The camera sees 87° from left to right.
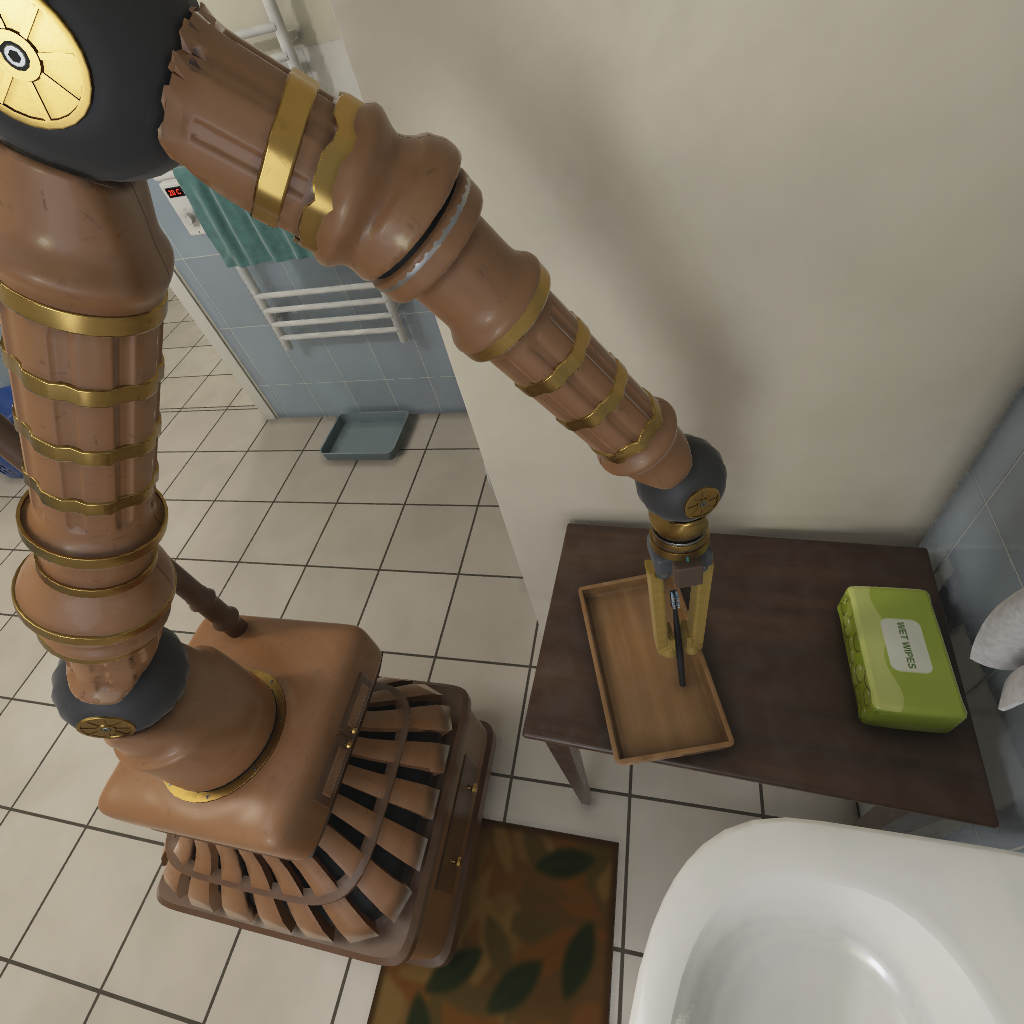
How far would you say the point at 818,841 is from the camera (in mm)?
563

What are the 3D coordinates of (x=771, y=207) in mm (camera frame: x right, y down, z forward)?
(286, -335, 597)

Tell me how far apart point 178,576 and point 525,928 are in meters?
1.06

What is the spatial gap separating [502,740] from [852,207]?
54.17 inches

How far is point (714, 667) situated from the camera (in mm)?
858

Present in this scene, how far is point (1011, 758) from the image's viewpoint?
28.01 inches

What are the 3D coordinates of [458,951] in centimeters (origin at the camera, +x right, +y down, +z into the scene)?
(-12.0, 98.6, 121.5)

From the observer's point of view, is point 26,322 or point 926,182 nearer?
point 26,322

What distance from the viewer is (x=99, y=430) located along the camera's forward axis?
15.49 inches

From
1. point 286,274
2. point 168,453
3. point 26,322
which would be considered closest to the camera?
point 26,322

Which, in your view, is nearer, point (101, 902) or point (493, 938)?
point (493, 938)

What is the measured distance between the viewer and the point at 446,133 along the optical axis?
0.60 metres

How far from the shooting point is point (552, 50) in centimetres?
52.5

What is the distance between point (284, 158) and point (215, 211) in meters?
1.73

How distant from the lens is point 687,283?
2.232 feet

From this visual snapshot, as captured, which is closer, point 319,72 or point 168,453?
point 319,72

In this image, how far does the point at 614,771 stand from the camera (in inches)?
54.61

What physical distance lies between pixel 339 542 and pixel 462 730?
1.10 metres

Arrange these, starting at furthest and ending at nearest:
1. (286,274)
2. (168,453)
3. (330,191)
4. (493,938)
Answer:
(168,453) → (286,274) → (493,938) → (330,191)

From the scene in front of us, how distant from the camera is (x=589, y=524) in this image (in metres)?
1.08

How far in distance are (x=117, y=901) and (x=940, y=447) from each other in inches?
82.98

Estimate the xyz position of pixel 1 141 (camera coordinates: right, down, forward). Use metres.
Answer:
(-0.263, -0.191, 0.280)

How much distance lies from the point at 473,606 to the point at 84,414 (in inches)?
57.47
